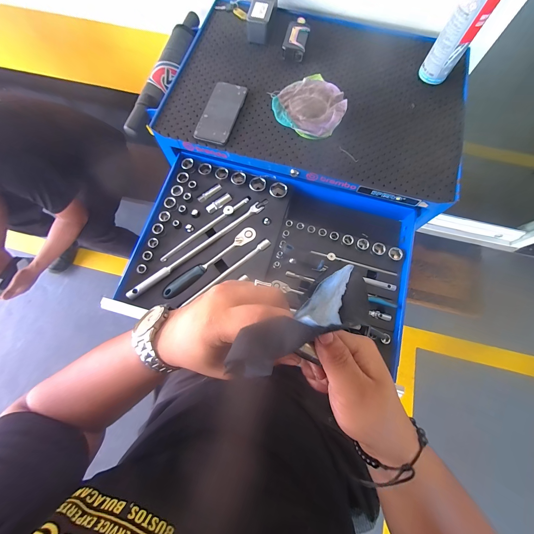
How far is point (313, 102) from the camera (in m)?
0.531
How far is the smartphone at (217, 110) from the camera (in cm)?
54.3
